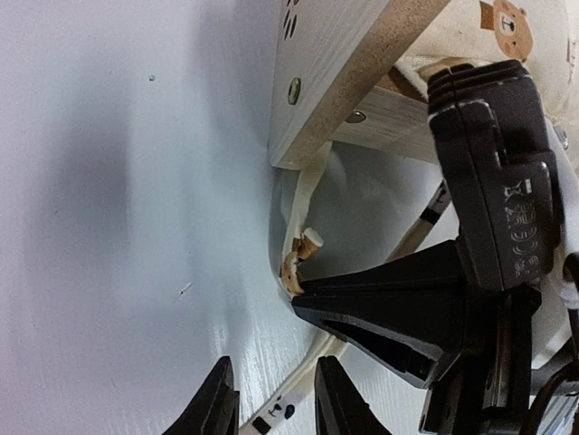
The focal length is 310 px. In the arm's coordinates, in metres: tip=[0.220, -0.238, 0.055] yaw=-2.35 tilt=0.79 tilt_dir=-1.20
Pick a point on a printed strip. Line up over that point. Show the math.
Printed strip: pixel (271, 419)
Spot straight below the gripper: (239, 346)
Offset right in the picture ≈ 0.017 m
Offset up in the picture ≈ -0.041 m
Picture right, in the arm's axes = (cos(yaw), sin(yaw)) = (cos(-2.35), sin(-2.35)) = (-0.703, -0.711)
Picture up, in the arm's axes = (-sin(yaw), cos(yaw)) = (0.711, -0.703)
Move = offset right × picture right + offset up × picture up = 0.017 × (-0.703, -0.711) + (-0.041) × (0.711, -0.703) = (-0.041, 0.017) m
New position = tip + move = (0.220, -0.238) + (-0.041, 0.017) = (0.179, -0.221) m
Length of the move = √((-0.041)² + 0.017²) = 0.044 m
Lined up before moving (within 0.02 m)? 0.044 ≥ 0.02, so no
